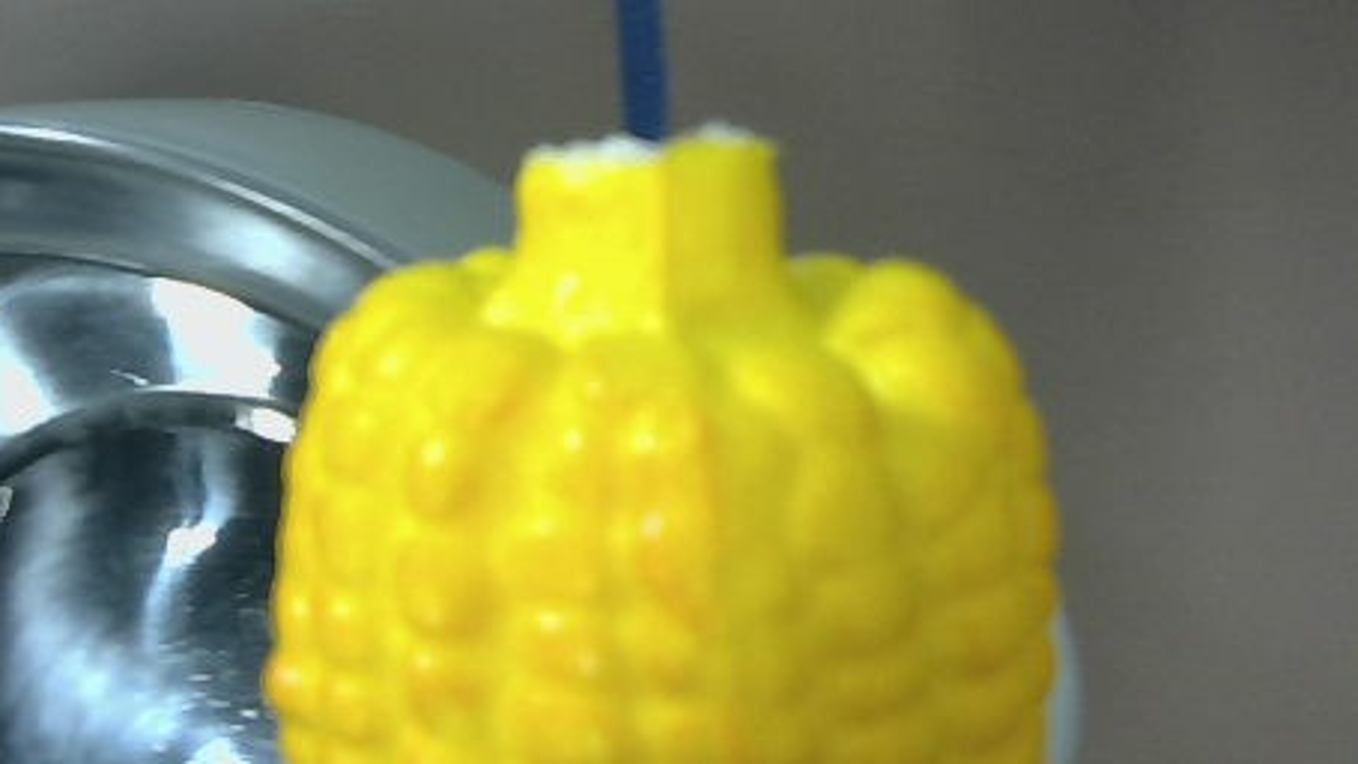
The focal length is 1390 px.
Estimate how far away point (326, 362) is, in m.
0.105
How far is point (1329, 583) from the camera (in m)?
0.295
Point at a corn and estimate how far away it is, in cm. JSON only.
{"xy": [667, 583], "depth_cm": 9.0}
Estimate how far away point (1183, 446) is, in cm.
29.6
